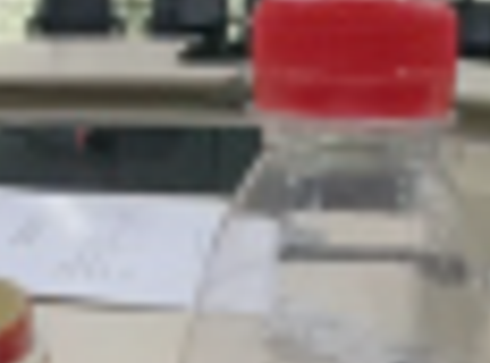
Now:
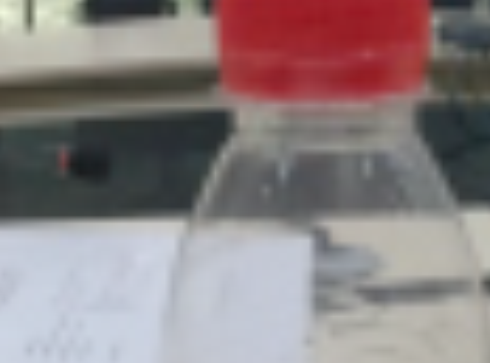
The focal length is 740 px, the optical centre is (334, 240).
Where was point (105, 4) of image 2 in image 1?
[57, 20]
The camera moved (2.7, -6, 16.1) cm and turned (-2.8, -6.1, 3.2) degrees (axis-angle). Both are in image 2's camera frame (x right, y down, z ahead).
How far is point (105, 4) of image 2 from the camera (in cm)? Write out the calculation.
In image 1: (57, 20)
Lens distortion: too large to triangulate
Depth by eye ≈ 405.4 cm
